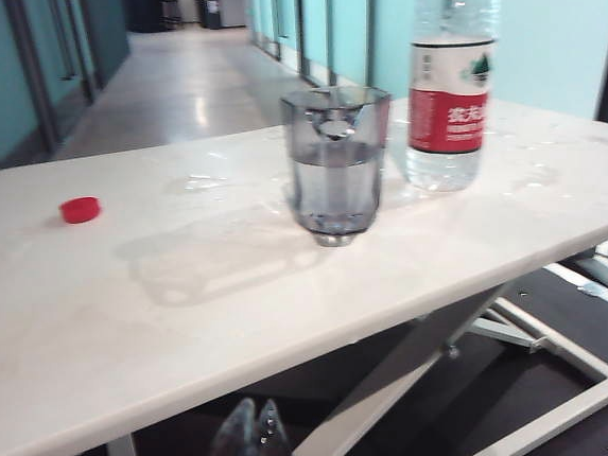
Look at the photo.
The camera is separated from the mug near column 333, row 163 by 34.3 cm.
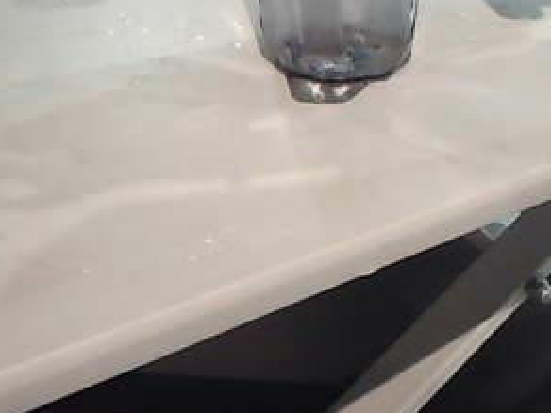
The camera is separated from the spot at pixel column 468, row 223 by 29.7 cm.
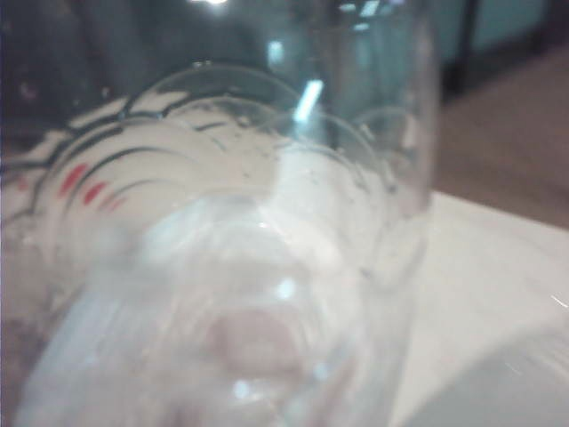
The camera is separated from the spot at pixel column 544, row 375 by 21.9 cm.
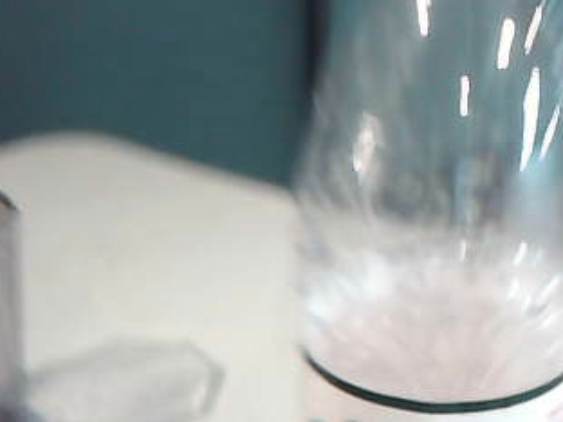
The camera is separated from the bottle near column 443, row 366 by 14.1 cm.
